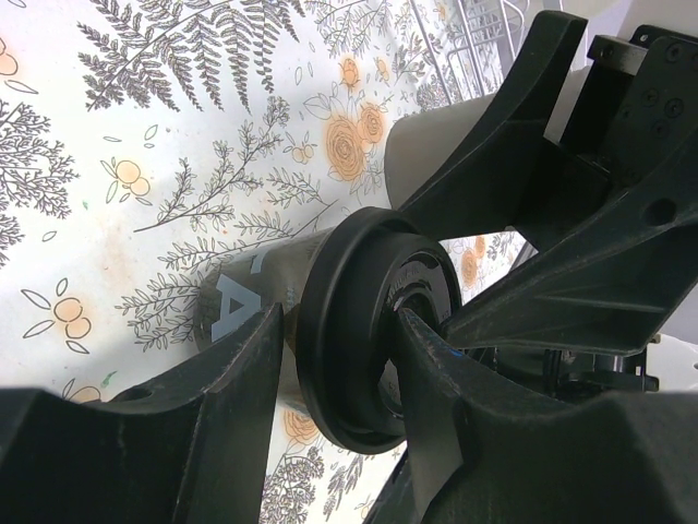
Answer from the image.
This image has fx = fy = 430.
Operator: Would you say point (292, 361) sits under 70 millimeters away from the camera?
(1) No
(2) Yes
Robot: 1
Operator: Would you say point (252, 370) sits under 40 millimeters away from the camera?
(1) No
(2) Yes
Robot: 1
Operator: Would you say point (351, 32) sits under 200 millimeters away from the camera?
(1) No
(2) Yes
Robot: 1
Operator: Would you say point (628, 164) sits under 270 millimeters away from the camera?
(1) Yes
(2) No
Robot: 1
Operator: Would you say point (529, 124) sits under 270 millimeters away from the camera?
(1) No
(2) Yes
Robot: 2
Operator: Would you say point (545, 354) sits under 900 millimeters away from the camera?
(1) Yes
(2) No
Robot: 1
